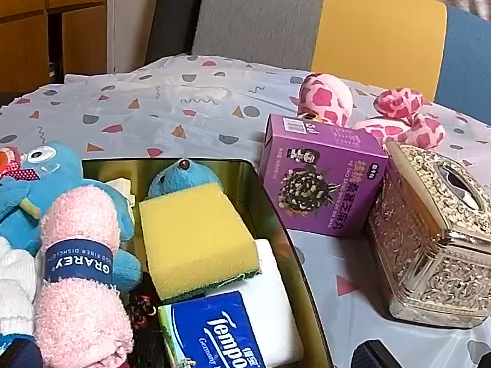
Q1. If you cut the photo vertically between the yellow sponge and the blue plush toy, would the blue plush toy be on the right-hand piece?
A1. No.

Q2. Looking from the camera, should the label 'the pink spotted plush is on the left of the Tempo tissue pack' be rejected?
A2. Yes.

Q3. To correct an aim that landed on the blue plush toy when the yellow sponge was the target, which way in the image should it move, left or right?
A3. Right.

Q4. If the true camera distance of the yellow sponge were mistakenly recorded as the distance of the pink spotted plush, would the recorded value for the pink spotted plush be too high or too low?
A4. Too low.

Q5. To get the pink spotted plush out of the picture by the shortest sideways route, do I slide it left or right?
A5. Right.

